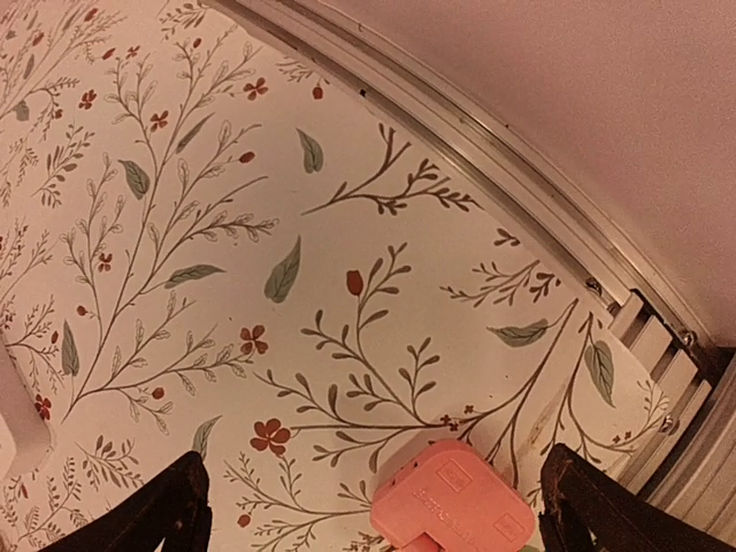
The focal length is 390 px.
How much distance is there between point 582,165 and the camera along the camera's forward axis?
0.176 m

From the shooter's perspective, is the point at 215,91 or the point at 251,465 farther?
the point at 215,91

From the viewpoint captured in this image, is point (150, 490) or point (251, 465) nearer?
point (150, 490)

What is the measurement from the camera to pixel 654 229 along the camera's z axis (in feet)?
0.561

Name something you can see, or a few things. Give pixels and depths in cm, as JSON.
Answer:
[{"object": "pink square plastic plug", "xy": [454, 501], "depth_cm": 14.3}]

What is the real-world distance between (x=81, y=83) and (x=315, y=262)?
231 millimetres

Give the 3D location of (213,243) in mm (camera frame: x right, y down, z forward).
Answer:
(-77, -15, 182)

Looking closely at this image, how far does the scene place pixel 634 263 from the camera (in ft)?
0.603

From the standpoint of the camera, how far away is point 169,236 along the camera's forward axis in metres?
0.185

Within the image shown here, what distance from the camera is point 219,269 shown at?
18.0 centimetres

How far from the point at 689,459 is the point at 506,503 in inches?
5.18

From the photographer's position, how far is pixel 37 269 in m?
0.191

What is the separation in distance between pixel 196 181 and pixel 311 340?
0.337 ft

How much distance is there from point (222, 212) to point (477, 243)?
0.405ft

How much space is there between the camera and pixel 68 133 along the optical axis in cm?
20.3

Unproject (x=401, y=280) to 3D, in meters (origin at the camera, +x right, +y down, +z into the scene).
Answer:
(0.014, 0.003, 0.173)

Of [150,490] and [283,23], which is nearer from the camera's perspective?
[150,490]

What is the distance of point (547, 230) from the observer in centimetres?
17.8
